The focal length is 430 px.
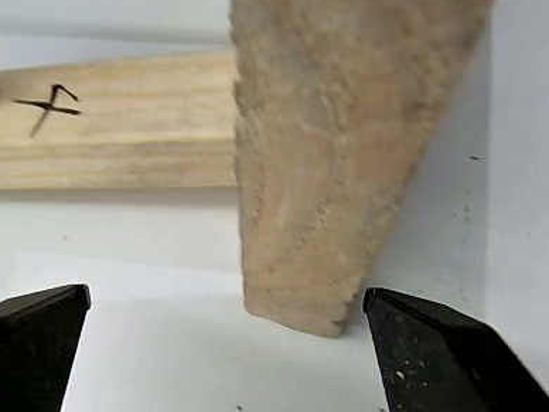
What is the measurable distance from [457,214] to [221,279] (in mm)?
73

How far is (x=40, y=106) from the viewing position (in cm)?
12.0

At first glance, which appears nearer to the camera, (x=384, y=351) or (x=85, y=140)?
(x=384, y=351)

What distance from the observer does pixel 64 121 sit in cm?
11.6

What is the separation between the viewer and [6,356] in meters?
0.059

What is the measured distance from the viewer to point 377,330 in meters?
0.090

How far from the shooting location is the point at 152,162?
0.373ft

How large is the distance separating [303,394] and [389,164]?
0.066 metres

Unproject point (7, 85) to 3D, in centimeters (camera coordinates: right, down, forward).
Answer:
(-7.9, -3.6, 12.7)

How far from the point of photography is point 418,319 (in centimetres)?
7.5

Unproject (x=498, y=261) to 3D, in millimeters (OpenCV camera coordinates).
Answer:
(62, 16, 124)

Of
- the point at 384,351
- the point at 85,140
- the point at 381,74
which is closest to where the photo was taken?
the point at 381,74

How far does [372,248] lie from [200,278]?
0.056 m

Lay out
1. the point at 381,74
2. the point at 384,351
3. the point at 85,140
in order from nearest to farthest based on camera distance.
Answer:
1. the point at 381,74
2. the point at 384,351
3. the point at 85,140

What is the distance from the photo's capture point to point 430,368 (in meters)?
0.070

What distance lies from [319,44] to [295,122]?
0.039 ft

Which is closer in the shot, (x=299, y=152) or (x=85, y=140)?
(x=299, y=152)

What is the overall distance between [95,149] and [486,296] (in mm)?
111

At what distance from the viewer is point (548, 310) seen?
11.5cm

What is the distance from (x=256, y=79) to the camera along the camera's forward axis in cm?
6.5

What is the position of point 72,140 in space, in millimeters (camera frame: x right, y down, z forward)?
(-53, -17, 111)

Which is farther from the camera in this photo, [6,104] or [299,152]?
[6,104]

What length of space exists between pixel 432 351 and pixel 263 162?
0.041 metres
